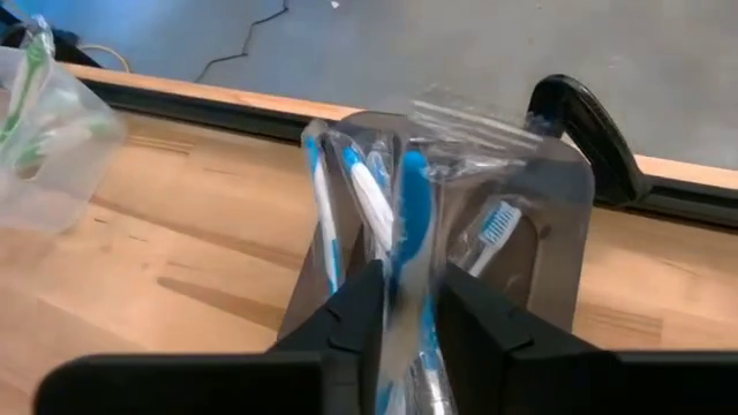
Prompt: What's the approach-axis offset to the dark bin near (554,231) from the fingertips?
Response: Close to 12 cm.

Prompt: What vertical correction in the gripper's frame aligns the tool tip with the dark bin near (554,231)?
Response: The up/down offset of the dark bin near (554,231) from the tool axis, in the gripper frame, is 4 cm down.

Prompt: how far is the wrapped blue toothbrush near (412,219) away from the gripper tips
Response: The wrapped blue toothbrush near (412,219) is 3 cm away.

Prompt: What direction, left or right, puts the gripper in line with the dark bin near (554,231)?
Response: Easy: right.

